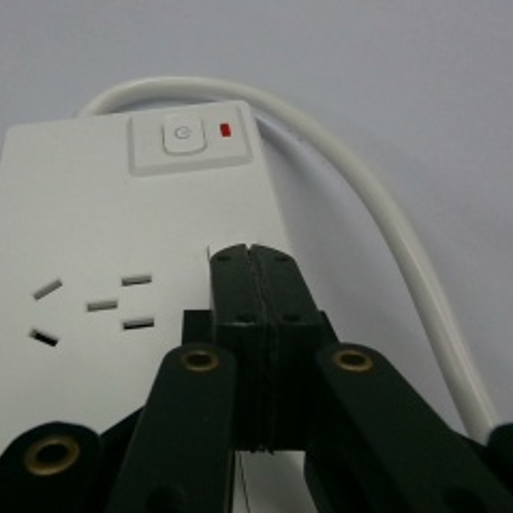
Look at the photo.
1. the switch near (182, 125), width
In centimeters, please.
1.3 centimeters
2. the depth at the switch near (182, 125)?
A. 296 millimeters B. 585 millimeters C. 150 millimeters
C
